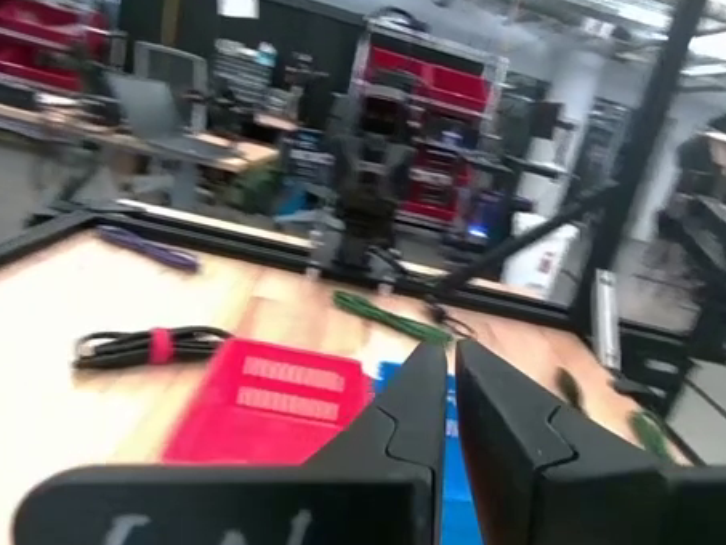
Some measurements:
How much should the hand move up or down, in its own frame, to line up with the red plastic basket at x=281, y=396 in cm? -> 17.7 cm down
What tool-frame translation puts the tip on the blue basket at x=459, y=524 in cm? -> 2.1 cm right / 18.6 cm down / 13.9 cm forward
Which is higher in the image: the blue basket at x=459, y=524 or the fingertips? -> the fingertips
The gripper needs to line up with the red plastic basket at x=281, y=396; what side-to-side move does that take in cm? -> 11.0 cm left
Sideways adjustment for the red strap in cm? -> 21.7 cm left
